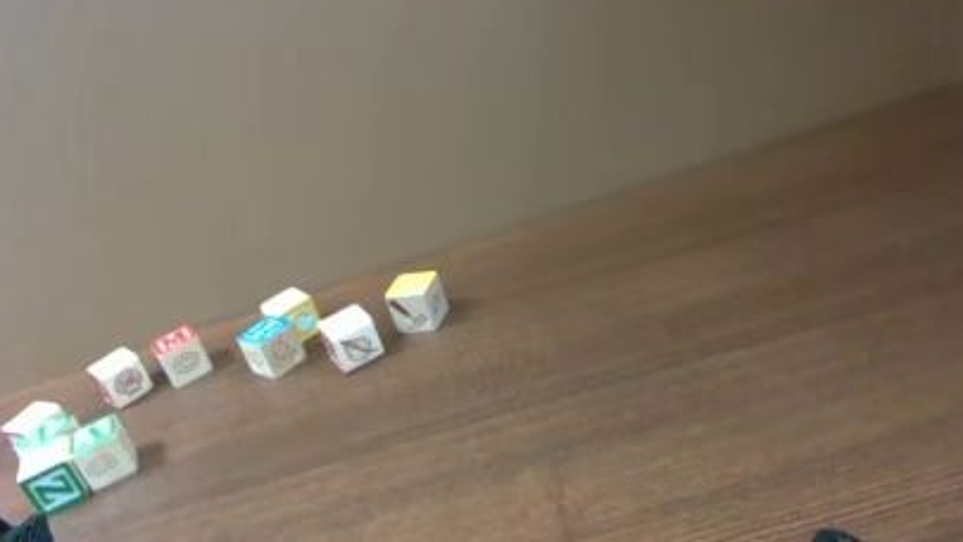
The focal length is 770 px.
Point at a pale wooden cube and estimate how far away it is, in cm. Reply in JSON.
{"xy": [353, 343], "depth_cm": 50.6}
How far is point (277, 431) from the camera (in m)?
0.474
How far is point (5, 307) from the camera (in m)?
0.623
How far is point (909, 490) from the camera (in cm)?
30.1
